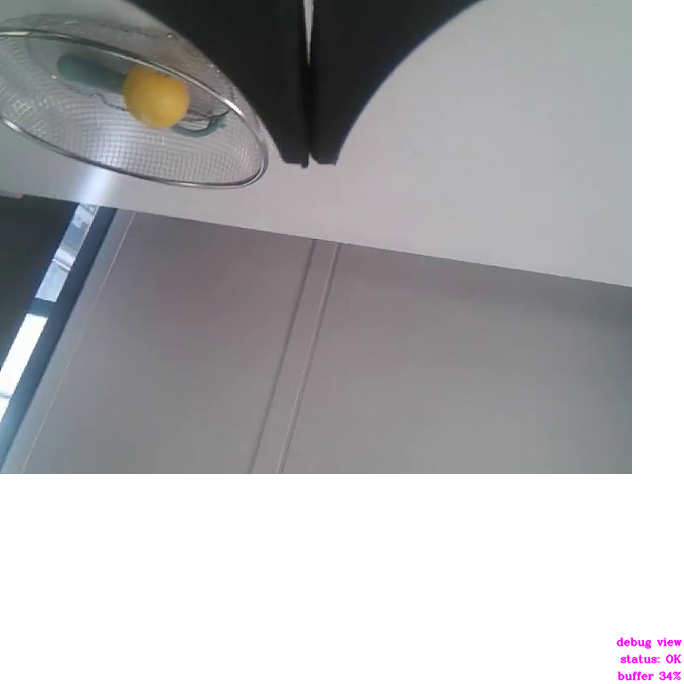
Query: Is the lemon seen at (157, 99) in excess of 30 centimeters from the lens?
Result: Yep
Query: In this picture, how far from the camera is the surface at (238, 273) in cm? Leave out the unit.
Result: 114.4
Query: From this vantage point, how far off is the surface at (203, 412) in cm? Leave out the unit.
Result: 102.4
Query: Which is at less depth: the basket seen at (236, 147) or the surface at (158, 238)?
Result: basket seen at (236, 147)
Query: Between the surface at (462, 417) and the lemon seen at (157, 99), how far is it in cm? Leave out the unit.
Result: 78.7
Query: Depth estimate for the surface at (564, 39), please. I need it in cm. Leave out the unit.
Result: 32.5
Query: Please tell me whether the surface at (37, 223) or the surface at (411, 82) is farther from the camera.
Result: surface at (37, 223)
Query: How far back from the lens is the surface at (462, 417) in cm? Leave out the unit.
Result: 92.8
